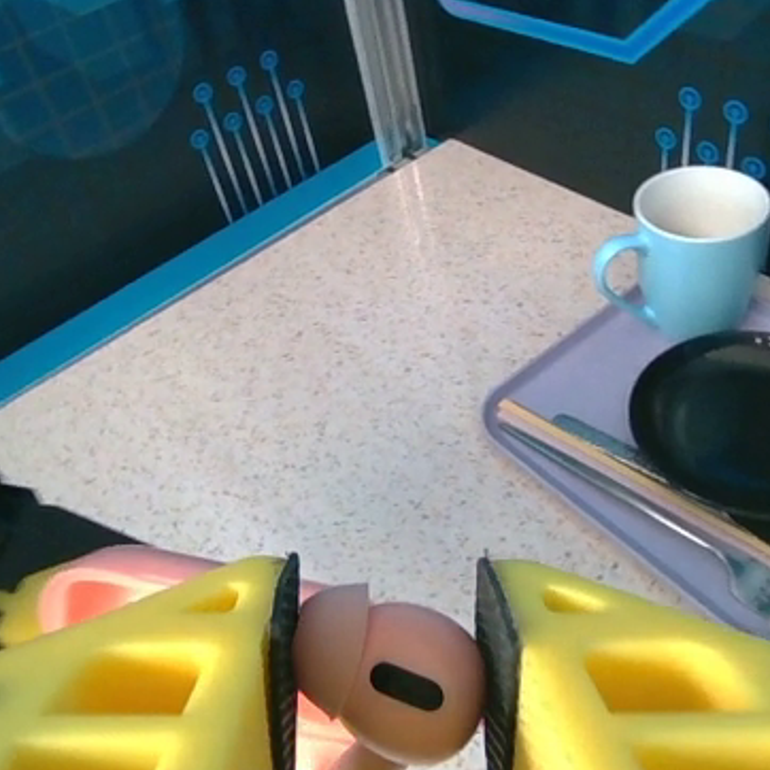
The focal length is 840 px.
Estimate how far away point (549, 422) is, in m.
0.548
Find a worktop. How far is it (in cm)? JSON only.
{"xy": [335, 347], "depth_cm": 65.5}
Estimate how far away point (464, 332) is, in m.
0.641
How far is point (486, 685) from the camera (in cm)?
8.7
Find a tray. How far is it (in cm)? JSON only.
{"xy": [545, 411], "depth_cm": 55.9}
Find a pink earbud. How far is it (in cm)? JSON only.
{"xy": [405, 683], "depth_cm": 8.3}
